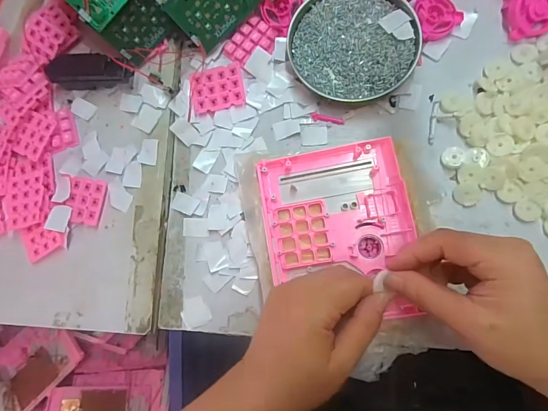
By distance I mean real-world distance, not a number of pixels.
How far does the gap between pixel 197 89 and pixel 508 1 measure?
34.5 cm

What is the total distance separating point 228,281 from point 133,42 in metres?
0.282

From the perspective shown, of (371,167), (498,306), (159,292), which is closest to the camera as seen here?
(498,306)

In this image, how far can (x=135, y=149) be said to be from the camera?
0.398 m

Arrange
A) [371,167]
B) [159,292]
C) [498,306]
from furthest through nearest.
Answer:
[159,292] → [371,167] → [498,306]

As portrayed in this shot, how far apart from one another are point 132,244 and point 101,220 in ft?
0.154

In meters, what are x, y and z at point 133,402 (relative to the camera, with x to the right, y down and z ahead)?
(-0.249, 0.347, 0.636)

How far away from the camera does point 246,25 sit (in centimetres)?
40.8

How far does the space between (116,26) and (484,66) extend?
38.8 cm

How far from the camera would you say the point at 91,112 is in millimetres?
415

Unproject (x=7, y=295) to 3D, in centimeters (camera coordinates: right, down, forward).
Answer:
(-30.6, 10.3, 40.8)

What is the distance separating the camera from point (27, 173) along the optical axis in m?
0.404

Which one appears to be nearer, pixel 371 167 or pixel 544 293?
pixel 544 293

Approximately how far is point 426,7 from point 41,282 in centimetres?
51.5

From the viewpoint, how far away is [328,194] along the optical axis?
1.143 feet

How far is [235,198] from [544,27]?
36.7cm

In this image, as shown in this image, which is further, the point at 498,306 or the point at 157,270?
the point at 157,270

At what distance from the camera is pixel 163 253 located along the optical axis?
0.390 metres

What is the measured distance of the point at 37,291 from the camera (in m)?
0.396

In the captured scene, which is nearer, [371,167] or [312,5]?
[371,167]

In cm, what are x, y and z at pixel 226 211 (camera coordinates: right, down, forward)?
(-5.1, 0.7, 38.6)

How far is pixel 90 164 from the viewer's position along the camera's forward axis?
1.321 feet

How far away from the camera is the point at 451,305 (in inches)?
9.07
